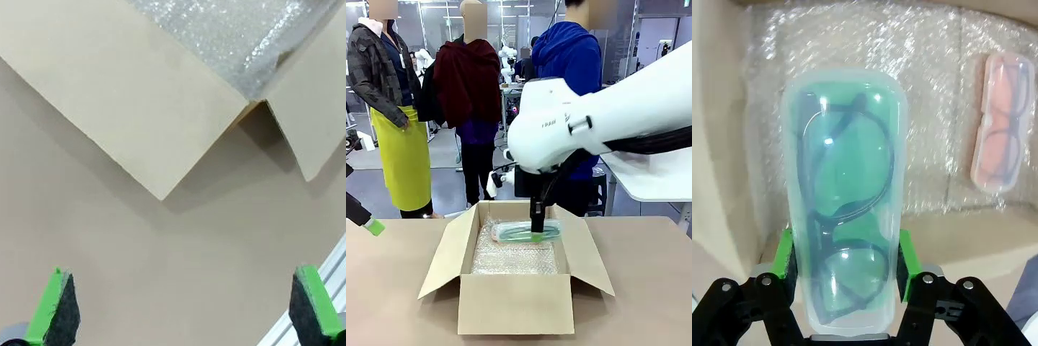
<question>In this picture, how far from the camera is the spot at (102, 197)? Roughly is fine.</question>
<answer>398 mm</answer>
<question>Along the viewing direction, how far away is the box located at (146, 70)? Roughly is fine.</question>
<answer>336 mm</answer>
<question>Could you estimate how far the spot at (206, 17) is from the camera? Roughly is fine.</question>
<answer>424 mm</answer>
